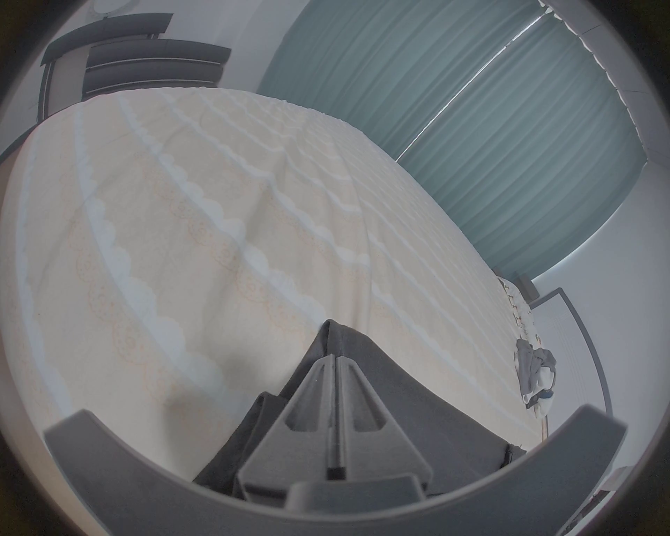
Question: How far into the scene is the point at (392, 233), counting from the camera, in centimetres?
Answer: 29.0

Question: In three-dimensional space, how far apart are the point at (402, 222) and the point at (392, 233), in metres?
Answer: 0.086

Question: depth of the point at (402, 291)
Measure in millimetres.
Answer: 215

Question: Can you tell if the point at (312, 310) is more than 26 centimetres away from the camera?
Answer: Nope

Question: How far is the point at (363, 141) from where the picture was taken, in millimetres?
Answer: 751

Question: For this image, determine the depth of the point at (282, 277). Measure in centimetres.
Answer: 13.3

